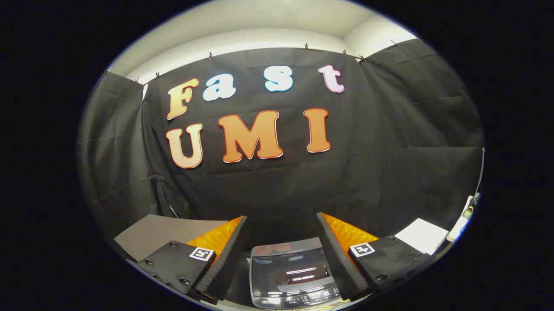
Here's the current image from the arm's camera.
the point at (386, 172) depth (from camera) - 0.877 m
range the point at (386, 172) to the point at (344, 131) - 0.541 m
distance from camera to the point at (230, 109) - 0.777 m
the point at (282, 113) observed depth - 0.818 m
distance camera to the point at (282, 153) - 0.847 m
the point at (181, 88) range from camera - 0.697 m
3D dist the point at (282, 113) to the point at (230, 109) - 0.331 m
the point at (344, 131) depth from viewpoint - 0.874 m
